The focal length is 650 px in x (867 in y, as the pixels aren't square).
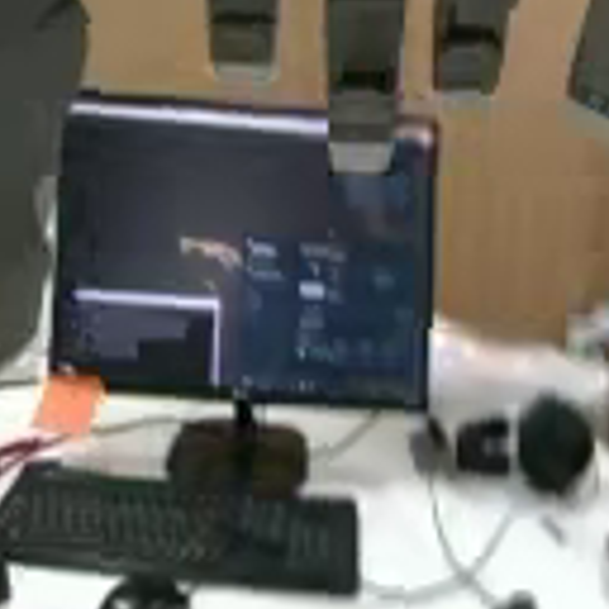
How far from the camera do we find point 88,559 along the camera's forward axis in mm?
759

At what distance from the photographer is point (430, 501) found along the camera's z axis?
93.3cm

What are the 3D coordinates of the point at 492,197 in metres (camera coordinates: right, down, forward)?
(0.762, -0.328, 2.597)

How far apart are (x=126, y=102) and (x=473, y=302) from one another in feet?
6.506

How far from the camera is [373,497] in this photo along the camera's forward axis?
935 mm

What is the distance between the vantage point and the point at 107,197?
3.106ft

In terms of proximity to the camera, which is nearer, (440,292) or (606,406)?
(606,406)

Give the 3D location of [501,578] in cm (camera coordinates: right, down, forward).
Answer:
(24.0, 25.0, 79.7)

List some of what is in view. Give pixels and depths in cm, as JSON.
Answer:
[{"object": "monitor", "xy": [240, 254], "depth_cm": 95.1}]

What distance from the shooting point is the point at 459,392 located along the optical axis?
41.48 inches

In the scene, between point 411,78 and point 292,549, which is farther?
point 411,78

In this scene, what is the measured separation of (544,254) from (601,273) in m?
0.560

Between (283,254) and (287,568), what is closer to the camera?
(287,568)

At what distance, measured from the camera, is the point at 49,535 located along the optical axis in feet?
2.598

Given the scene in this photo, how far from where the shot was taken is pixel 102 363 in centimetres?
95.7

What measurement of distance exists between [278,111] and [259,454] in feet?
1.259

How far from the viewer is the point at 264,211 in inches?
37.34

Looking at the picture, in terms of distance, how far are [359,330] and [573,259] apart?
2.022 metres
